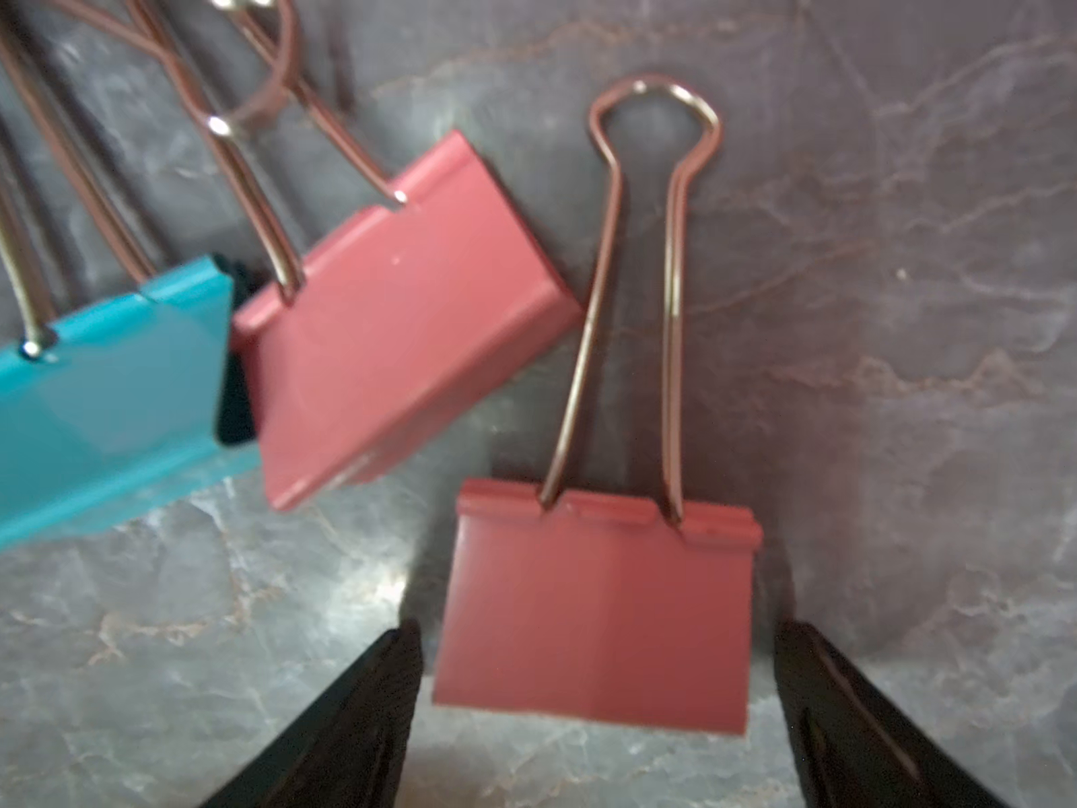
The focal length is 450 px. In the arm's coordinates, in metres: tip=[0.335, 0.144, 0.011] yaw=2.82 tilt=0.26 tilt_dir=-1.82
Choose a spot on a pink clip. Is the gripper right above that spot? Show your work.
Pink clip: at (598, 607)
Spot straight below the gripper: (594, 646)
Error right in the image ≈ 0.000 m
Error up in the image ≈ 0.022 m
Image right, in the arm's axes = (cos(yaw), sin(yaw)) = (cos(2.82), sin(2.82)) = (-0.949, 0.316)
Image up, in the arm's axes = (-sin(yaw), cos(yaw)) = (-0.316, -0.949)
Move = error right × image right + error up × image up = 0.000 × (-0.949, 0.316) + 0.022 × (-0.316, -0.949) = (-0.007, -0.021) m
Goal = tip + move = (0.335, 0.144) + (-0.007, -0.021) = (0.328, 0.123) m
Distance to move = √((-0.007)² + (-0.021)²) = 0.022 m
Lined up (within 0.02 m)? 0.022 ≥ 0.02, so no
